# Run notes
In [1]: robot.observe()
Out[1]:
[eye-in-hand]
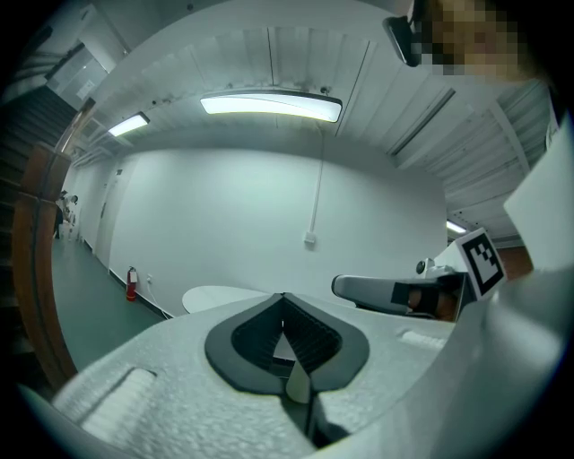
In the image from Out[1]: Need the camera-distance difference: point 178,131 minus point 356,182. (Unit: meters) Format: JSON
{"value_m": 0.21}
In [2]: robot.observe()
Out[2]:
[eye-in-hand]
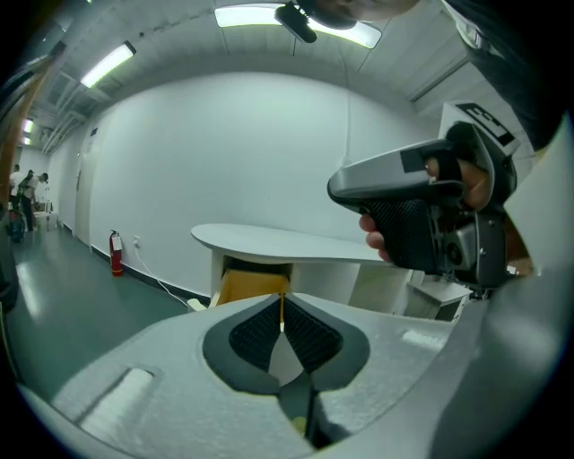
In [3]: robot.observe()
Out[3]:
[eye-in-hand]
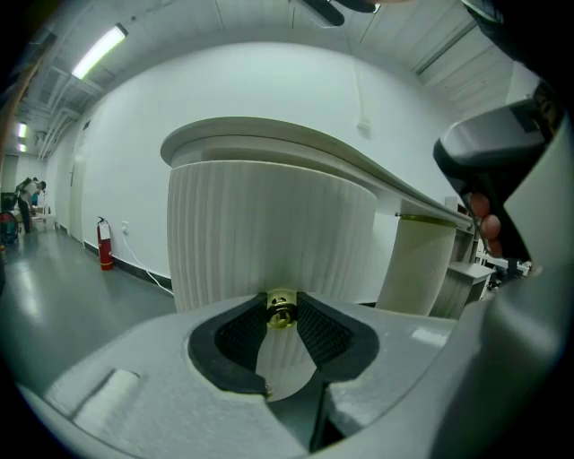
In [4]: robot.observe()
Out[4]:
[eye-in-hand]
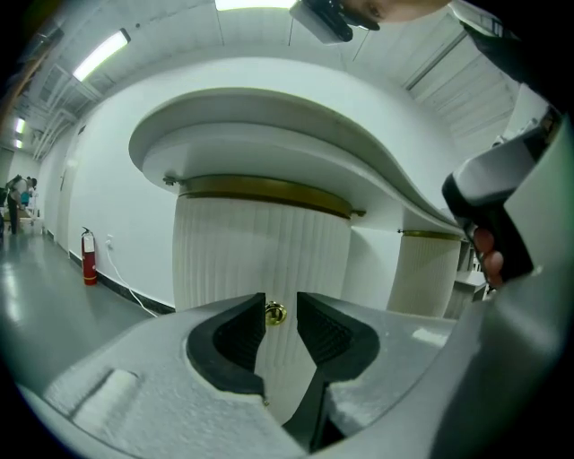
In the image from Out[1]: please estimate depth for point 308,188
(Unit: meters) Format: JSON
{"value_m": 1.31}
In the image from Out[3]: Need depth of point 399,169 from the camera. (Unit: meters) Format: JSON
{"value_m": 0.77}
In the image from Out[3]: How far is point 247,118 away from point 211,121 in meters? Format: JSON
{"value_m": 0.04}
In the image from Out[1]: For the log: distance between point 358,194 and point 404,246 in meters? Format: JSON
{"value_m": 0.79}
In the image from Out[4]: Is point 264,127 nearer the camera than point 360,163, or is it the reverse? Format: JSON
{"value": "point 264,127"}
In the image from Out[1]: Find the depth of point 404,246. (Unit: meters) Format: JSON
{"value_m": 1.20}
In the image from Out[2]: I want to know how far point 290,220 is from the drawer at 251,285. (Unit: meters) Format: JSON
{"value_m": 0.59}
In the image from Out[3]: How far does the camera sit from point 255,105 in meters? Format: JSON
{"value_m": 0.68}
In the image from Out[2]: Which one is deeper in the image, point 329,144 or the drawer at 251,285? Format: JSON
{"value": "point 329,144"}
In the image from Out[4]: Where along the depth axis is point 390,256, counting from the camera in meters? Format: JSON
{"value_m": 0.75}
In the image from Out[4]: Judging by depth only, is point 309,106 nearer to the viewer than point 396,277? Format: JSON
{"value": true}
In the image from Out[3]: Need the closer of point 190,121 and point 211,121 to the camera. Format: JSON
{"value": "point 211,121"}
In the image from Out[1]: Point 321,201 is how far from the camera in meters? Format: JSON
{"value_m": 1.29}
